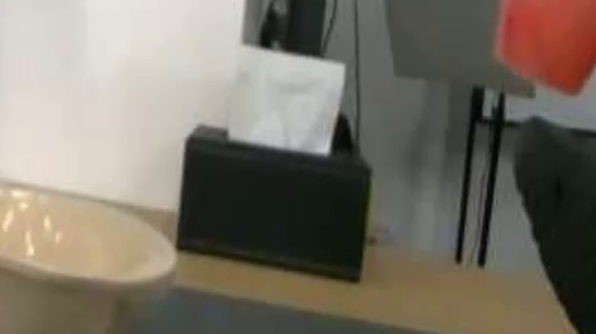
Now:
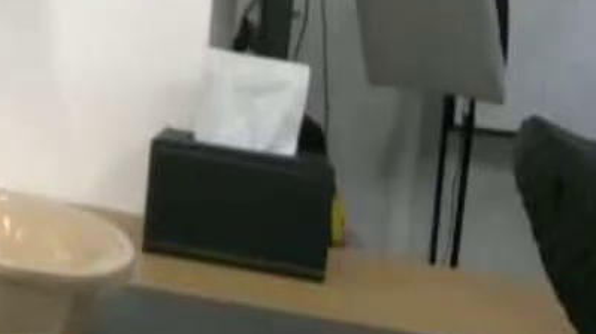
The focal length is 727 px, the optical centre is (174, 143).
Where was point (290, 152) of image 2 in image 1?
[324, 152]
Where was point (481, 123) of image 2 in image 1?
[511, 116]
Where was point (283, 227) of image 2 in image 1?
[318, 227]
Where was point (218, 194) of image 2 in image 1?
[253, 193]
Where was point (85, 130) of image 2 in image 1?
[118, 127]
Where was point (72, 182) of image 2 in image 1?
[104, 179]
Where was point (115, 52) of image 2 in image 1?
[148, 49]
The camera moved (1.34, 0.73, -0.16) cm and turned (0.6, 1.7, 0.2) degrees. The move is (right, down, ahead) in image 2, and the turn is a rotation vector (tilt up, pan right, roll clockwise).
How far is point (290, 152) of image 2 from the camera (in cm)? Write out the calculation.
Same point in image 1: (324, 152)
Lens distortion: small
Without the rotation = (324, 152) rotated by (-0.6, -1.7, -0.2) degrees = (302, 159)
Parallax in x = 302 - 290 = 12 px
Pixels from centre = 302 - 174 = 128 px
Depth = (focal length * move right - pixels from centre * move ahead) / parallax = (727 * 1.34 - 128 * (-0.16)) / 12 = (974.18 - (-20.48)) / 12 = 994.66 / 12 = 82.9 cm
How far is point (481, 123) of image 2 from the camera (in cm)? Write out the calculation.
Same point in image 1: (511, 116)
Lens distortion: small, but non-square pixels can throw off triangulation
Depth ~ 287.3 cm
